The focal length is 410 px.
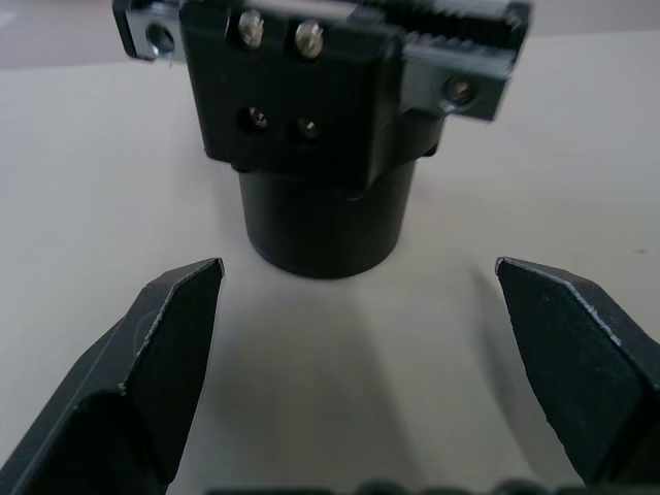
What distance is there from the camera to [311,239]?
0.109 meters

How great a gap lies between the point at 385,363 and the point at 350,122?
0.201 feet

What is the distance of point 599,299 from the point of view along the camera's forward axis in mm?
69

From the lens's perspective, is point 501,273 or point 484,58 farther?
point 501,273

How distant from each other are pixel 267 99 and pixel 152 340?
0.143 feet

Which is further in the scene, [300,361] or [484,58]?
[300,361]

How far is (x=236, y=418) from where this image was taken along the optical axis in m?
0.091

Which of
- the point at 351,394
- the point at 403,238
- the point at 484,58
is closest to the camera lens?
the point at 484,58

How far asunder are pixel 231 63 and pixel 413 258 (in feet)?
0.258

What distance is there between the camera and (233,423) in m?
0.090

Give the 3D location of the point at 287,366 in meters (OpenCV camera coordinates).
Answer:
(-0.011, 0.030, 0.101)

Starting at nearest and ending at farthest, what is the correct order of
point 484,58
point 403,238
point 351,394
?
point 484,58 < point 351,394 < point 403,238

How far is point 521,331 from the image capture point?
89 millimetres

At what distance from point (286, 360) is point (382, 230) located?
0.141 feet

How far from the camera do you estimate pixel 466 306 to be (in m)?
0.113

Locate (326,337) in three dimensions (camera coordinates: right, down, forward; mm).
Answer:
(-1, 24, 107)

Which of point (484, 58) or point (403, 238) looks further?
point (403, 238)

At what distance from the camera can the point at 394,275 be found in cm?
12.0

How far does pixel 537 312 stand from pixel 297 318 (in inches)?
2.31

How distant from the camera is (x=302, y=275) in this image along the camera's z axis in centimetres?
12.0

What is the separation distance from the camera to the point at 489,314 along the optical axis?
11.1 cm

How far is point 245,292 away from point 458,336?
0.059 meters

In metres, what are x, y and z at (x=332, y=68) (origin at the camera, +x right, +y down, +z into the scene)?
(0.000, -0.028, 0.064)
